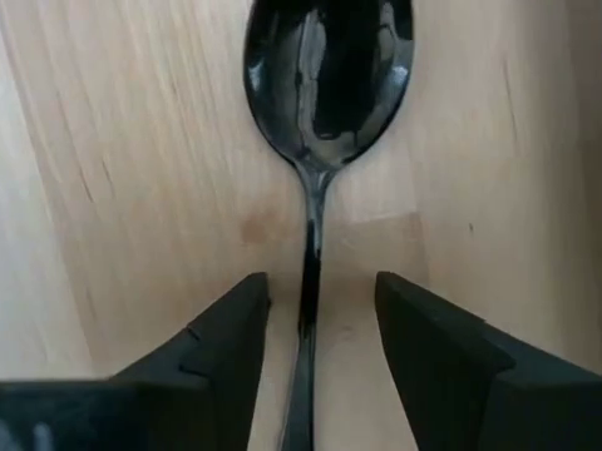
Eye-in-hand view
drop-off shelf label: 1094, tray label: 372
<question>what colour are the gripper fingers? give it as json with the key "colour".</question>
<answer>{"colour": "black"}</answer>
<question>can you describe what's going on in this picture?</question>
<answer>a shiny spoon is lying on a pale wooden surface, with its bowl towards the top of the view. two black gripper fingers come in from the bottom, one on either side of the spoon's handle.</answer>
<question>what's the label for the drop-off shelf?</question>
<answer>1094</answer>
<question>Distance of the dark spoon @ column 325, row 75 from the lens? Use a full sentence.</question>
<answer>Relative to the camera, the dark spoon @ column 325, row 75 sits at a depth of 92 mm.</answer>
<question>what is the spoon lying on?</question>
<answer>a light wooden surface</answer>
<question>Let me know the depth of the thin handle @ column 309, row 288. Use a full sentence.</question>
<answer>The distance from the camera to the thin handle @ column 309, row 288 is 105 mm.</answer>
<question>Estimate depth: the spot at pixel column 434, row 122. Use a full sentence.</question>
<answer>The depth of the spot at pixel column 434, row 122 is 103 mm.</answer>
